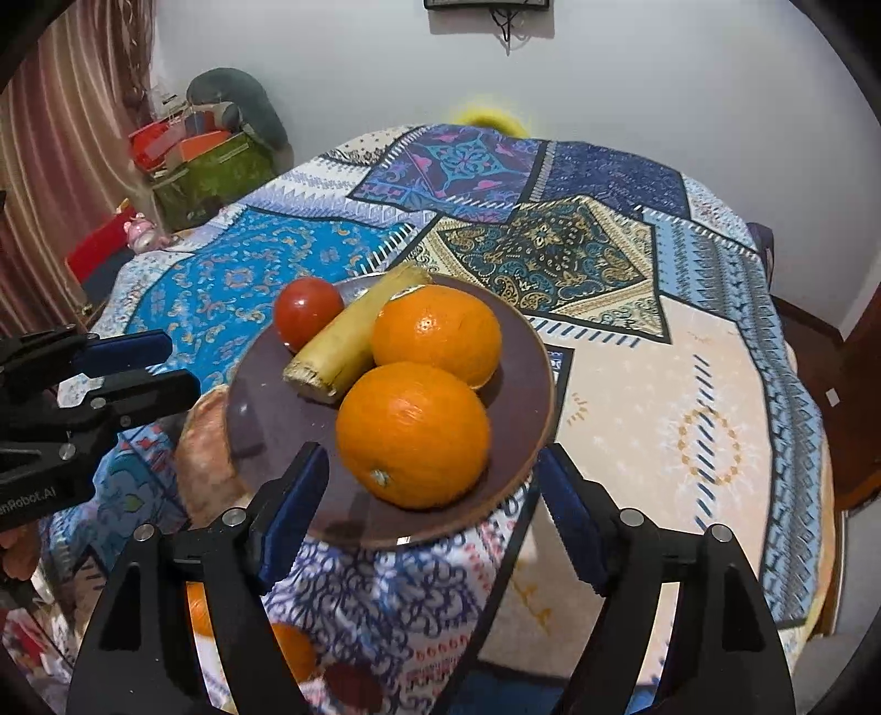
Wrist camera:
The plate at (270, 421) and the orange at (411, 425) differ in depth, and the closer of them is the orange.
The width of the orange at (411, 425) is 62 mm.
